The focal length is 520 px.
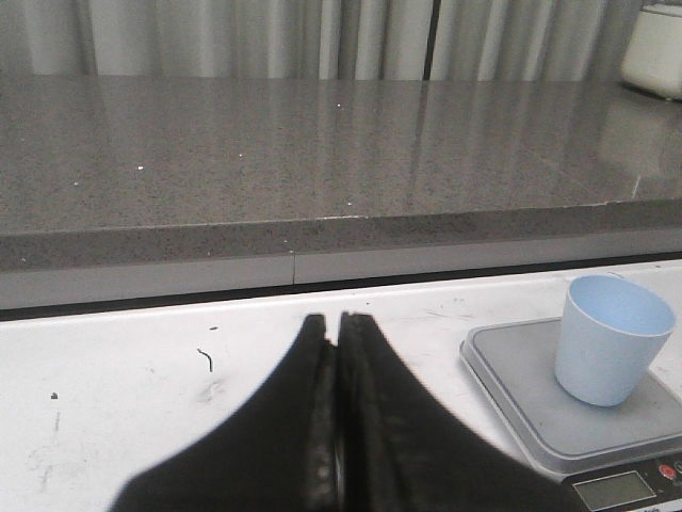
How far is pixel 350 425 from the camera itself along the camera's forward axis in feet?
0.300

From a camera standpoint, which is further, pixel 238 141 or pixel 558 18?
pixel 558 18

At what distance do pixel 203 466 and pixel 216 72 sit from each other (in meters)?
1.090

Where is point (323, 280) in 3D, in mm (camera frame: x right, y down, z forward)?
(-21, 54, 591)

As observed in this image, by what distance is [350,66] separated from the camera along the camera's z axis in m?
1.134

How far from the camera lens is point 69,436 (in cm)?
40.4

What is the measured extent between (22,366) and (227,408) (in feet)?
0.627

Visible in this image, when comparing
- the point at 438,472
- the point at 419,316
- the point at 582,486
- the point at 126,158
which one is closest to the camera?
the point at 438,472

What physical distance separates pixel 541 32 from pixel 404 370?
123.9 cm

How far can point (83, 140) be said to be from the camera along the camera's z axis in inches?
27.59

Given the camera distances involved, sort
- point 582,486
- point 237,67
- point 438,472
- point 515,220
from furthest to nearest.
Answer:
point 237,67, point 515,220, point 582,486, point 438,472

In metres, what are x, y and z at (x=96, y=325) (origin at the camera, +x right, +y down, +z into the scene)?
(-0.242, 0.092, 0.519)

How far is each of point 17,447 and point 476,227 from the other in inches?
18.63

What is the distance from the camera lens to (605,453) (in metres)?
0.379

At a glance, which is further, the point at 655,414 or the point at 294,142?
the point at 294,142

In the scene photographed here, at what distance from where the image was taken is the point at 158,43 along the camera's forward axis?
3.465 feet

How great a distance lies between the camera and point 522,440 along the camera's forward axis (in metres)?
0.399

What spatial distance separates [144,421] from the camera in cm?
42.1

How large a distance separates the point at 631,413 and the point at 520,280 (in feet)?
0.790

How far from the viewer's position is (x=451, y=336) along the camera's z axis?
0.536m

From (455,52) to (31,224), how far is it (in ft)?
3.085

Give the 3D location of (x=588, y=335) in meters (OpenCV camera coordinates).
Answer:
(0.179, 0.075, 0.381)

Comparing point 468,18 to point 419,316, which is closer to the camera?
point 419,316
